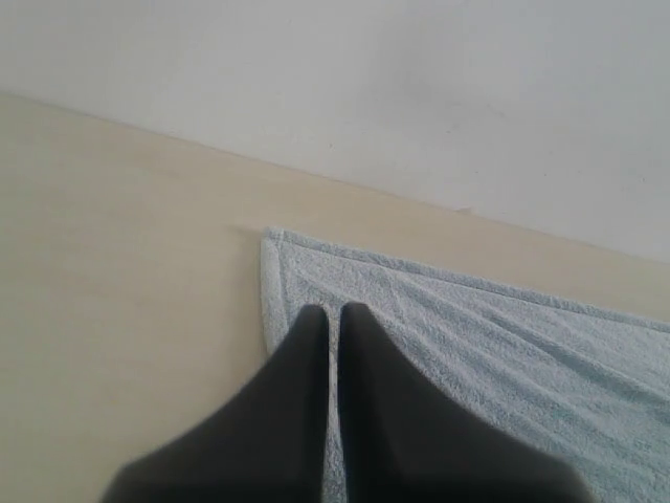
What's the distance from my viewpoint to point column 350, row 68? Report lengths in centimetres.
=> ~61.0 centimetres.
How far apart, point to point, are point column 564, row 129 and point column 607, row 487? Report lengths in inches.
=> ~17.7 inches.
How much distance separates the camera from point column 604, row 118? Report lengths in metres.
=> ~0.667 metres.
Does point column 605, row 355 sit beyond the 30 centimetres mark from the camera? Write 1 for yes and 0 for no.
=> 1
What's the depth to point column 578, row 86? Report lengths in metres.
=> ~0.638 metres.
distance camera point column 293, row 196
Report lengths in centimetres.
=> ~61.1 centimetres.
